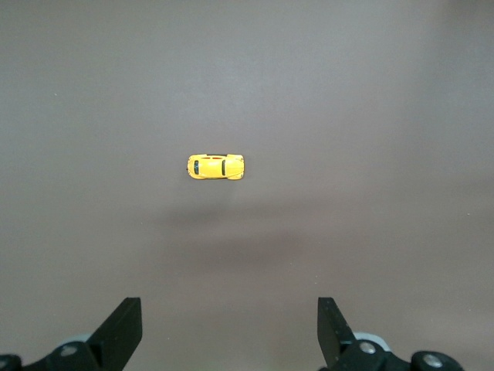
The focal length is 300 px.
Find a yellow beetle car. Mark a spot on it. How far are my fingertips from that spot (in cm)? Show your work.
Where the fingertips would meet: pixel (230, 302), depth ≈ 16.4 cm
Yellow beetle car: pixel (203, 166), depth ≈ 54.5 cm
Ahead = object depth - fingertip depth = 54.5 - 16.4 = 38.1 cm
Right of the fingertips ≈ -7.3 cm
Down from the fingertips ≈ -10.3 cm
Distance = √(ahead² + right² + down²) = √(38.1² + (-7.3)² + (-10.3)²) = 40.1 cm
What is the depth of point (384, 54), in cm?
54.9
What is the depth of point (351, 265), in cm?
62.3
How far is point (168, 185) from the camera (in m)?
0.583
